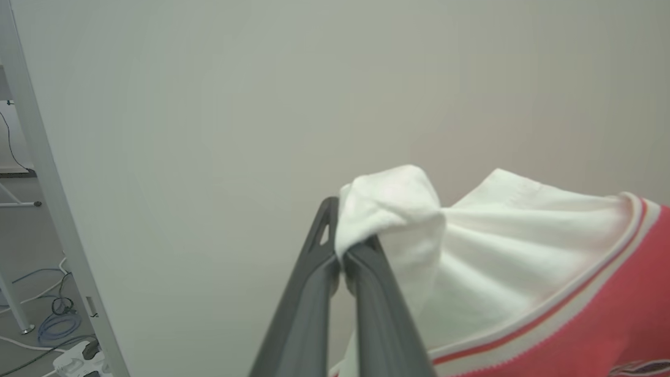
Input: Give me the range from the camera to the spot at (226, 327). [inches] A rough figure will do. Tell me briefly.
Output: Depth: 15 in.
Input: How do the pale wall near (305, 67) and the spot at (256, 334) compare, which is closer to the camera? Tell me briefly.
Output: Going with the pale wall near (305, 67).
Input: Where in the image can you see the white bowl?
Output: I don't see the white bowl anywhere in the frame.
Input: How far back from the lens is the spot at (207, 75), in inches? A rough figure will do. Tell me briefly.
Output: 11 in from the camera.
